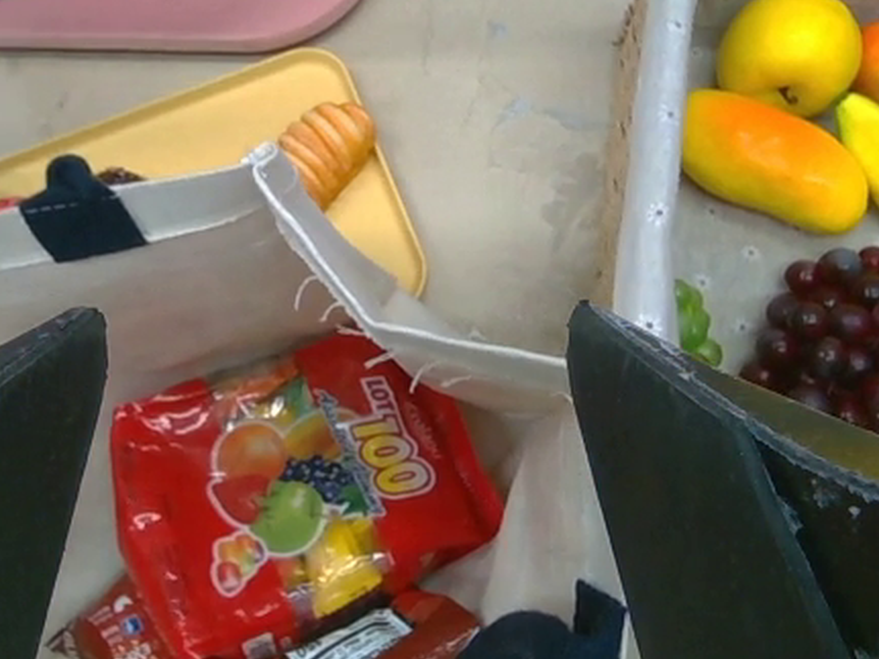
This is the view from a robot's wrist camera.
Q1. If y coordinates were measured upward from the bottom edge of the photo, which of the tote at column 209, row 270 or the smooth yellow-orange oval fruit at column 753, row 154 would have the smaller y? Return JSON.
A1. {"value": "the tote"}

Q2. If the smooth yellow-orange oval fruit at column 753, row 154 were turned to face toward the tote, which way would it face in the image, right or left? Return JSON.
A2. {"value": "left"}

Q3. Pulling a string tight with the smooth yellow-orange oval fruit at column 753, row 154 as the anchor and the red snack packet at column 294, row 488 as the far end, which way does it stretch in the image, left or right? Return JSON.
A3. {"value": "left"}

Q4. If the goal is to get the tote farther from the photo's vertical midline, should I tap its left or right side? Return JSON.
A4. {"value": "right"}

